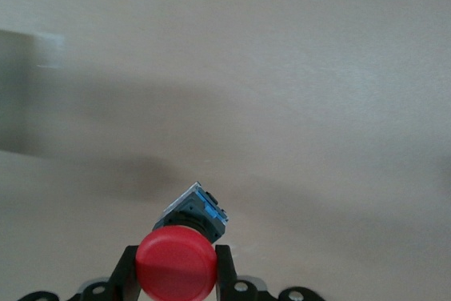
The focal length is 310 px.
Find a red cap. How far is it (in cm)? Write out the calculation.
Location: (176, 258)
Edge pixels: (136, 266), (216, 266)
Size in the image = 216 - 136 = 80 px
Actual size ~ 3.6 cm
Depth = focal length * actual size / size in the image = 310 * 3.6 / 80 = 13.9 cm
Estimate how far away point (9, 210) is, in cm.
30.9
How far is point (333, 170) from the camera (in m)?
0.28
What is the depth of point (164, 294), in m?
0.14
